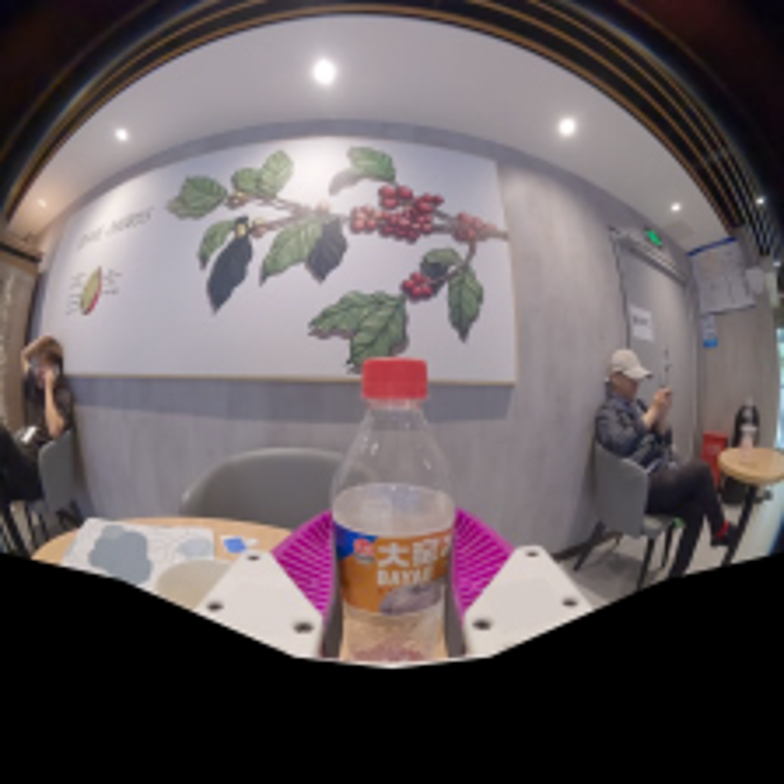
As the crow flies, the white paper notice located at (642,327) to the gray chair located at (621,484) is 46.2 inches.
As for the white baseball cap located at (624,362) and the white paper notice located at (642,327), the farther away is the white paper notice.
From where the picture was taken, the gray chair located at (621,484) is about 40.4 inches away.
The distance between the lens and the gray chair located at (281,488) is 39.2 inches.
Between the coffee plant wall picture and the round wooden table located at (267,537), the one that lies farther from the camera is the coffee plant wall picture.
